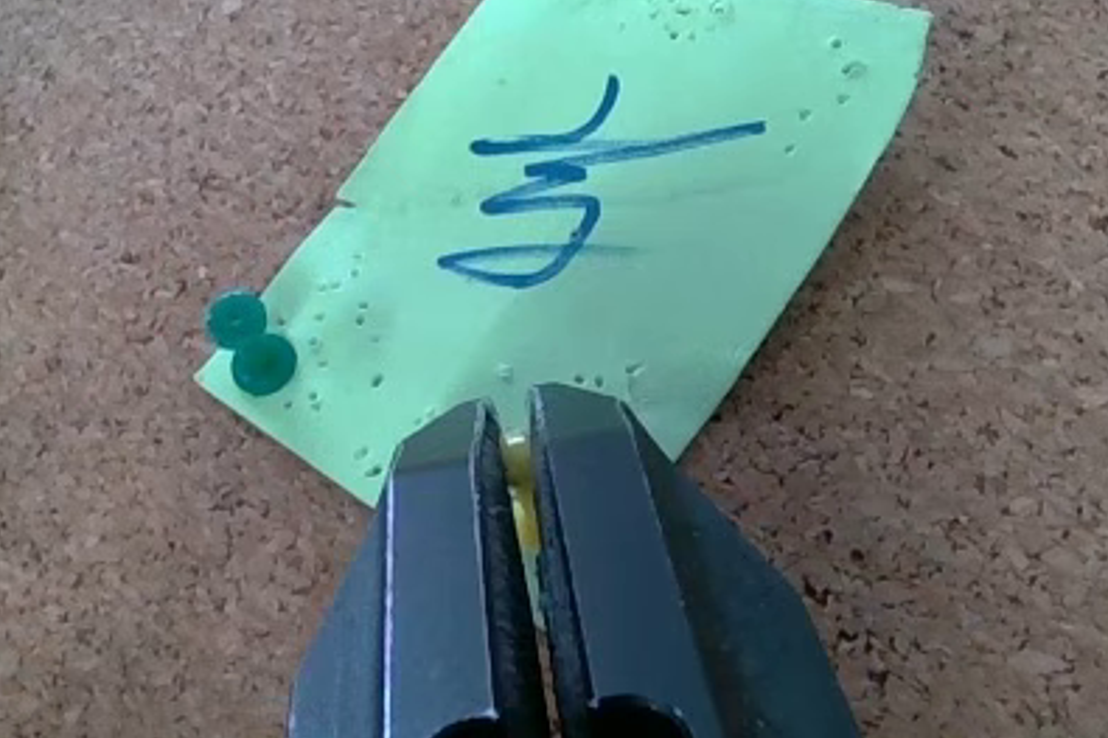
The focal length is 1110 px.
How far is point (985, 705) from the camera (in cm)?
10.7
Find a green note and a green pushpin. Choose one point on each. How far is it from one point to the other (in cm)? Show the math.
Green note: pixel (601, 197), depth ≈ 13.6 cm
Green pushpin: pixel (265, 360), depth ≈ 13.2 cm
Offset in the image plane ≈ 4.5 cm
Depth offset = 13.6 - 13.2 = 0.4 cm
Distance = √(offset in the image plane² + depth offset²) = √(4.5² + 0.4²) = 4.5 cm
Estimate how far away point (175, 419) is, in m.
0.134
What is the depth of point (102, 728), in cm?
12.0
